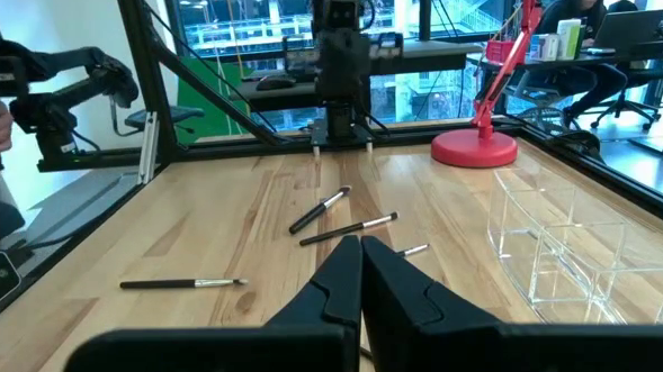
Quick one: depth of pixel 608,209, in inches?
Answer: About 18.1 inches.
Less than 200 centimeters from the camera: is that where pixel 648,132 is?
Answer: no
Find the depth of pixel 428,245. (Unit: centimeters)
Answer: 41.4 centimeters.
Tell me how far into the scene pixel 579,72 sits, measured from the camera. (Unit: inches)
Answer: Somewhere near 99.5 inches.
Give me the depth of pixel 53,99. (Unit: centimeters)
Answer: Roughly 67.8 centimeters from the viewpoint.
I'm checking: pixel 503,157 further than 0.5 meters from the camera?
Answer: yes
